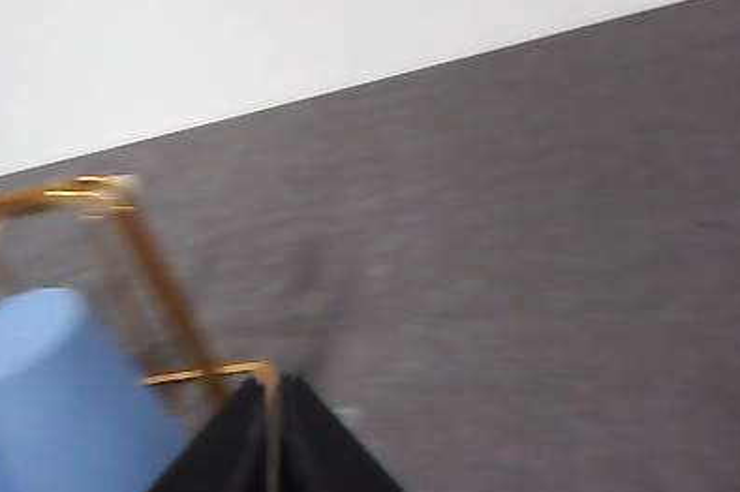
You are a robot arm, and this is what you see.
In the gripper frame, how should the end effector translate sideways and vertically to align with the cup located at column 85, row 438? left by 7.1 centimeters and down by 13.2 centimeters
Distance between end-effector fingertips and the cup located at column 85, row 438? 22.6 centimeters
